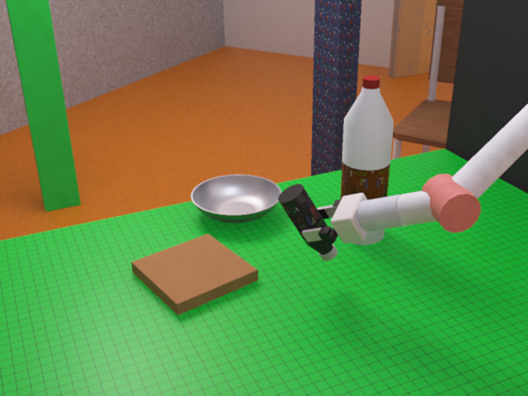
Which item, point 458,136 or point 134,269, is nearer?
point 134,269

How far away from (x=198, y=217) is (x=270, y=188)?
16.6cm

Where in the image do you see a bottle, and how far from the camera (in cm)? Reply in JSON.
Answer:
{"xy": [305, 218], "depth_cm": 103.2}

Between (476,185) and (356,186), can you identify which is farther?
(356,186)

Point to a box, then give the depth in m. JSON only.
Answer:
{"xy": [194, 273], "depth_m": 1.104}

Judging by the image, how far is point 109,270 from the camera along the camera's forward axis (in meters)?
1.158

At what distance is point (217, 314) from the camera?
1.038 m

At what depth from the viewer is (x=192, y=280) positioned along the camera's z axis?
1.086 metres

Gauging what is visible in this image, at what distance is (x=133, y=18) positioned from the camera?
4250mm

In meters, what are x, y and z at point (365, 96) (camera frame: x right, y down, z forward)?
(0.176, -0.176, 1.124)

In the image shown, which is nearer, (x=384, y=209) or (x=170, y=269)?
(x=384, y=209)

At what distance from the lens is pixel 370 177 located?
1161mm

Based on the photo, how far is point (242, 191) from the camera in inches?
55.15

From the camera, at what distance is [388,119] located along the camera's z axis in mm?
1133

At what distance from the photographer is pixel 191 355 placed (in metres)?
0.952

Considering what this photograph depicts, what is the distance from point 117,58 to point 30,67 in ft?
5.875

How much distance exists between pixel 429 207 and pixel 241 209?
1.713 ft

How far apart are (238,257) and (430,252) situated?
0.356m

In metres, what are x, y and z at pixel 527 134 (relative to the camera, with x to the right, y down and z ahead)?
(0.382, -0.091, 0.938)
